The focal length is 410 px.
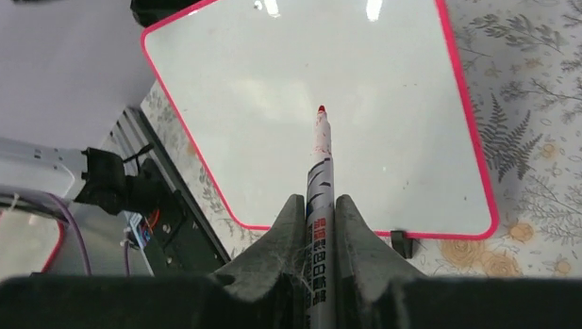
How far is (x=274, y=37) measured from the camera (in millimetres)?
368

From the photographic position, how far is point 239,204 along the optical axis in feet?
1.774

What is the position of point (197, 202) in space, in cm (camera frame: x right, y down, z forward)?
(-15.3, 6.2, 69.4)

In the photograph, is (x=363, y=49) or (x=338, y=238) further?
(x=363, y=49)

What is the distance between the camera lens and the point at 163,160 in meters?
0.797

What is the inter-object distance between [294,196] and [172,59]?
14.75 inches

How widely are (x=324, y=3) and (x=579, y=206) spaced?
282 mm

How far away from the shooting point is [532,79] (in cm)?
39.2

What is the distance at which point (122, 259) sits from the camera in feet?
2.603

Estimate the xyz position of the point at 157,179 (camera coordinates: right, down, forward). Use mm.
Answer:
(-245, 27, 781)

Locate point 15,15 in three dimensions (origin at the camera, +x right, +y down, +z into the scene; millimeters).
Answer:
(-497, -270, 766)

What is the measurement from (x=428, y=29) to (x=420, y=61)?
0.083ft

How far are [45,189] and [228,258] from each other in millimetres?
282

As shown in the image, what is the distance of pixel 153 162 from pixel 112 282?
0.819 meters

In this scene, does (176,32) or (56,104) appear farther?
(56,104)

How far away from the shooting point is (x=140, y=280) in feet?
0.112

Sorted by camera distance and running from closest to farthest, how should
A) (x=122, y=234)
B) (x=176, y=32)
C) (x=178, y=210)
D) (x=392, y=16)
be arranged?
(x=392, y=16), (x=176, y=32), (x=178, y=210), (x=122, y=234)

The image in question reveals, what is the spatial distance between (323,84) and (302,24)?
5.6cm

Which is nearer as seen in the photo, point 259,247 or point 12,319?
point 12,319

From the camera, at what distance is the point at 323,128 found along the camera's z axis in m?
0.174

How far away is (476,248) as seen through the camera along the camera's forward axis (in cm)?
38.6

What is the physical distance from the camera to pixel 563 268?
33.4 cm

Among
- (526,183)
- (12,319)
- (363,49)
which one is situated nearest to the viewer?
(12,319)
